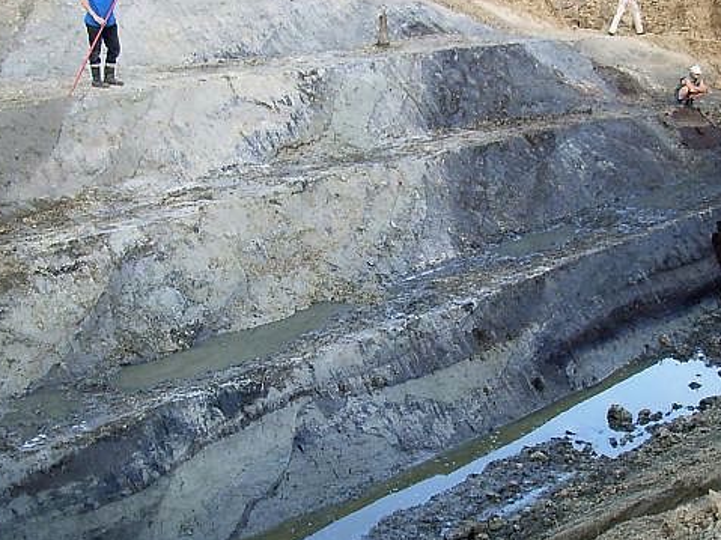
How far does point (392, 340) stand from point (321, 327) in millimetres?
875

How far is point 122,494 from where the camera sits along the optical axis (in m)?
9.84

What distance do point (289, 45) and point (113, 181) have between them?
18.1 feet

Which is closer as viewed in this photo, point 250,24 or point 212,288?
point 212,288

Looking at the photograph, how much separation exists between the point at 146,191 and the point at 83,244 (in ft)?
6.14

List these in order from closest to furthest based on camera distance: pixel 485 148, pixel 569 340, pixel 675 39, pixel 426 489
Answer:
1. pixel 426 489
2. pixel 569 340
3. pixel 485 148
4. pixel 675 39

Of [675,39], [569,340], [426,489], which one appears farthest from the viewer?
[675,39]

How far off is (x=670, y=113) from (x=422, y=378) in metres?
9.20

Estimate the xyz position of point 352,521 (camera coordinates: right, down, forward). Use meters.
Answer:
(-0.08, 2.49, 10.62)

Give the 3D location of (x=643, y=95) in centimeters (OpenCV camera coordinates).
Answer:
(518, -320, 1970)

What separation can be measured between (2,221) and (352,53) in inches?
304

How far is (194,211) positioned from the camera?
12.8 metres

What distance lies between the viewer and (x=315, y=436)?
11.2 m

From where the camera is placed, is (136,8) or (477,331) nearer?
(477,331)

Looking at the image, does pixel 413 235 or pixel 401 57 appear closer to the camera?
pixel 413 235

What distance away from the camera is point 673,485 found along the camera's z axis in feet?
27.4

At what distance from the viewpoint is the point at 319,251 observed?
1366cm

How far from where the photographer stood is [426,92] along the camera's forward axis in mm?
17246

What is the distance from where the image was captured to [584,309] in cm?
1406

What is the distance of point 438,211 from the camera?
1509 centimetres

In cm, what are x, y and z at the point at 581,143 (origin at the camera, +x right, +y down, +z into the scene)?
(356, -204, 1730)

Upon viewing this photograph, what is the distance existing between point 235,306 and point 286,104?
420 cm

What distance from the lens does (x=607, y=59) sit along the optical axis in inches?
800
